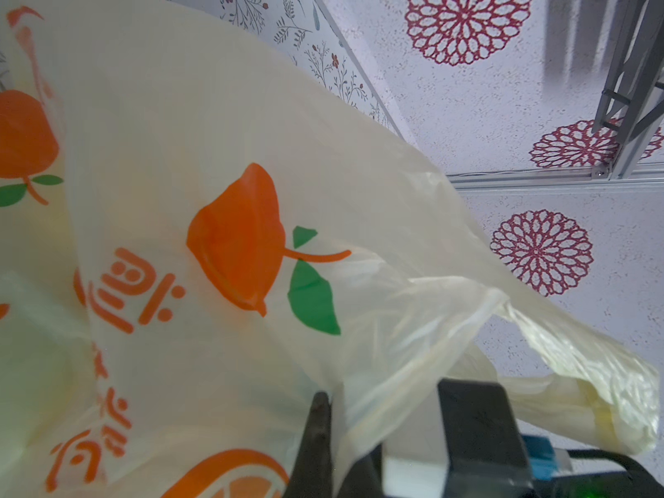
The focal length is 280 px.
<question>For this photo, is the surface at (x=425, y=38) or the surface at (x=534, y=223) closer to the camera?</question>
<answer>The surface at (x=425, y=38)</answer>
<question>Which object, the surface at (x=275, y=16) or the surface at (x=455, y=25), has more distance to the camera?</question>
<answer>The surface at (x=455, y=25)</answer>
<question>Based on this photo, what's the distance between the surface at (x=455, y=25) and the surface at (x=534, y=223)?</question>
<answer>Approximately 504 mm</answer>
<question>At what distance from the camera does the surface at (x=464, y=120) appear?</question>
<answer>Approximately 599 mm</answer>
<question>By how much does the camera's distance to the surface at (x=534, y=227) exceed its distance to the surface at (x=401, y=76)?</question>
<answer>Approximately 160 mm</answer>
